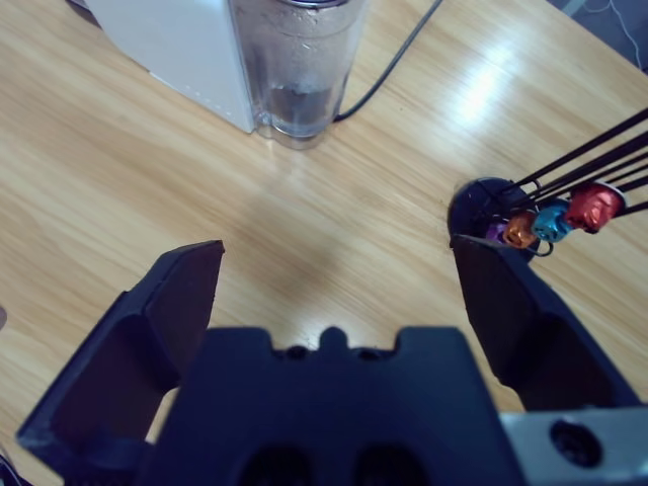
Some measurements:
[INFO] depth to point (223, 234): 30.0 cm
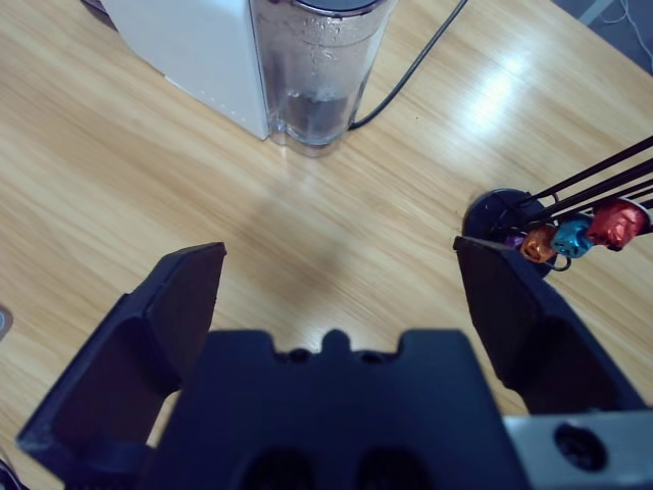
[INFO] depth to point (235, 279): 29.2 cm
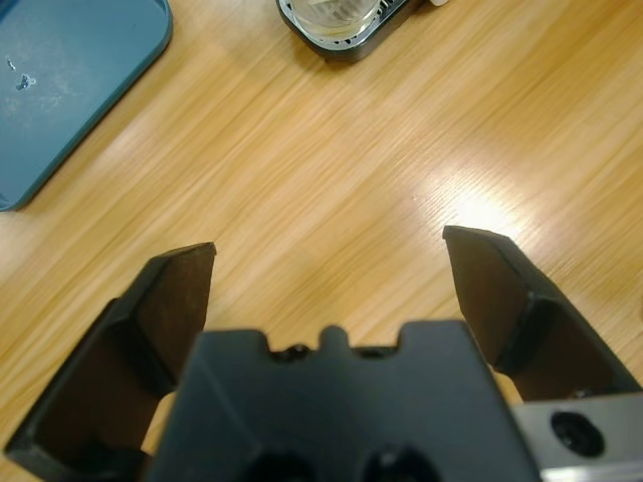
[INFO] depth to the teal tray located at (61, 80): 25.1 cm
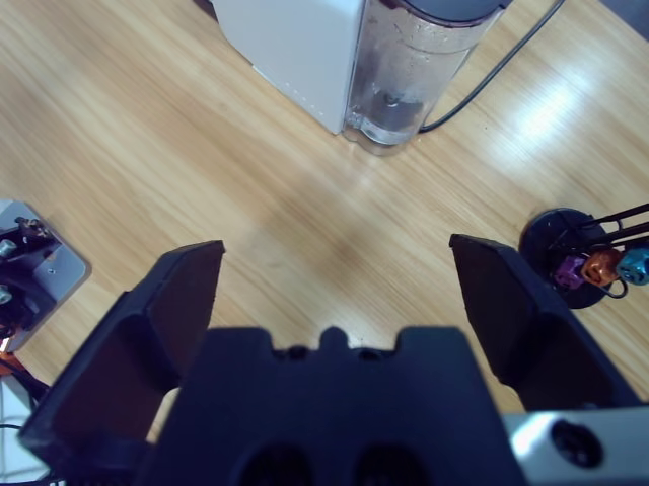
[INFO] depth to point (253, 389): 5.1 cm
